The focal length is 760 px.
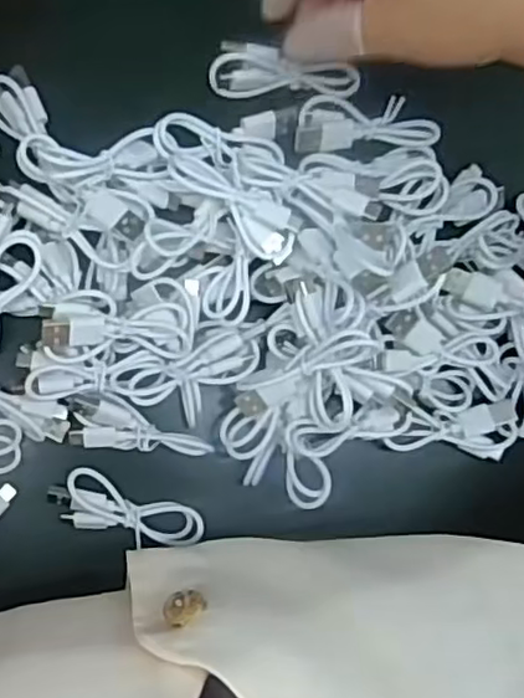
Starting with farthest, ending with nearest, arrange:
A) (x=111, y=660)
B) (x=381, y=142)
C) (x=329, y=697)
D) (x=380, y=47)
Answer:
1. (x=381, y=142)
2. (x=380, y=47)
3. (x=111, y=660)
4. (x=329, y=697)

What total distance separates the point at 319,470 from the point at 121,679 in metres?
0.156

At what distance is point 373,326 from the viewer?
0.371m

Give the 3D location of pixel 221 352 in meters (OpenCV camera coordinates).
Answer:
(-0.020, 0.002, 0.360)

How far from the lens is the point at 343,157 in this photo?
1.324ft

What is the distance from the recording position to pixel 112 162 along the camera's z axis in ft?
1.143

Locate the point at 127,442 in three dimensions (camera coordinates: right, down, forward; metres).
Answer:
(-0.066, 0.046, 0.362)

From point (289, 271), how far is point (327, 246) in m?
0.023

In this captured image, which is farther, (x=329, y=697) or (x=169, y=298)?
(x=169, y=298)

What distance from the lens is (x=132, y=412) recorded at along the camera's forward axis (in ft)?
1.185

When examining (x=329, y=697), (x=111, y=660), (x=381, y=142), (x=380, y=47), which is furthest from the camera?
(x=381, y=142)

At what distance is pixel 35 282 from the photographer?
0.349m

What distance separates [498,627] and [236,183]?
0.740 feet

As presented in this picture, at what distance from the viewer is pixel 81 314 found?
0.343 m

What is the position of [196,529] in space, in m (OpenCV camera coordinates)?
(-0.033, 0.090, 0.366)

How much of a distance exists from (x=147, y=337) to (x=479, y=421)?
177 millimetres

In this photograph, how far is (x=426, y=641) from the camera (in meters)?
0.242

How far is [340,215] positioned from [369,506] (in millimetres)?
201

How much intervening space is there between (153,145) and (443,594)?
23.7 centimetres

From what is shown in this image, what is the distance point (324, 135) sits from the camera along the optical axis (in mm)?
398

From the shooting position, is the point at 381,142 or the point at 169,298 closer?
the point at 169,298

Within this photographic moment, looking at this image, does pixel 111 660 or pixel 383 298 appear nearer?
pixel 111 660

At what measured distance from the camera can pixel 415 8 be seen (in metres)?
0.323
